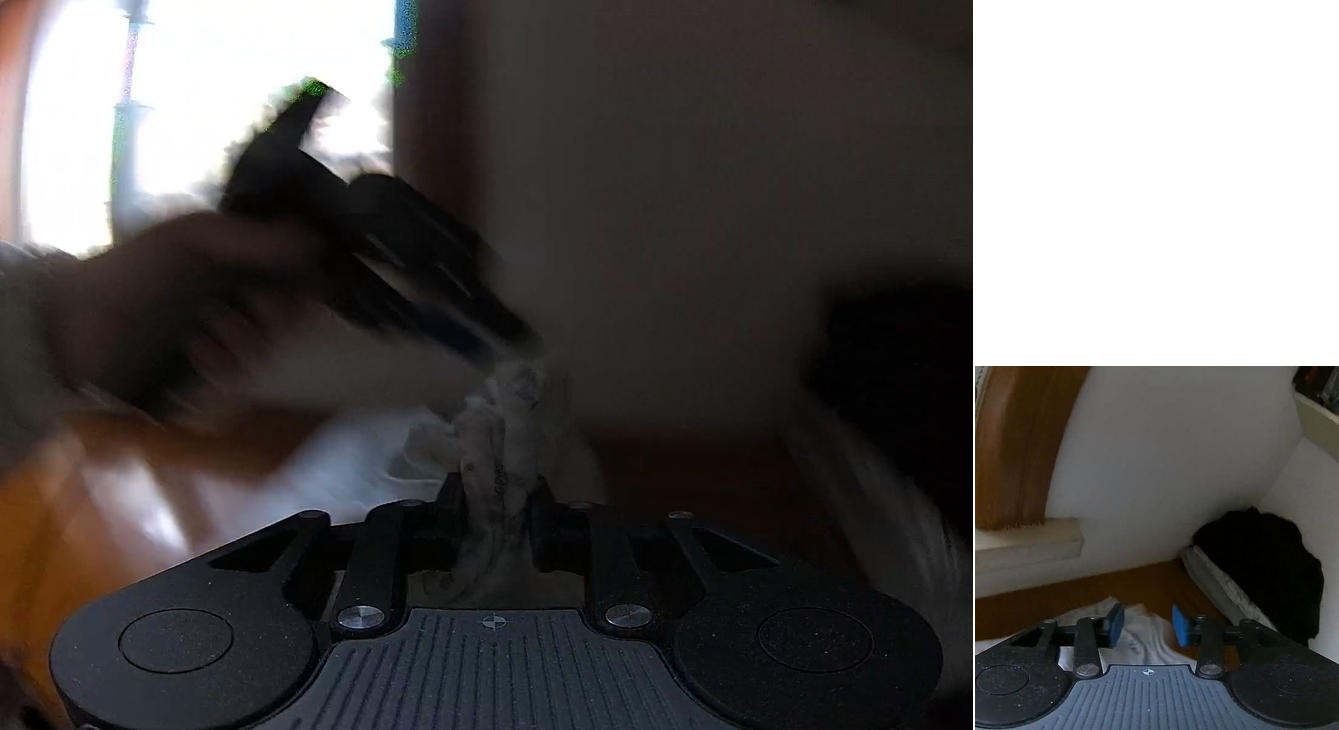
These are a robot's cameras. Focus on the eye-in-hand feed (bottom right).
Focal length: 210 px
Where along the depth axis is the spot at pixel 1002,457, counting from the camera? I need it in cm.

11.4

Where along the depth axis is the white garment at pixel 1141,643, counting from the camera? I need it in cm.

23.3

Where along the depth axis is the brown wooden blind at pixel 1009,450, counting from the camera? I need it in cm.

11.4

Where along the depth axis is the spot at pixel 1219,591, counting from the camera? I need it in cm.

38.2

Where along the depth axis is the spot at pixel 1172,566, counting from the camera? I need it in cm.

42.4

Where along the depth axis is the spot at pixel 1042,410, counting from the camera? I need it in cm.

11.0

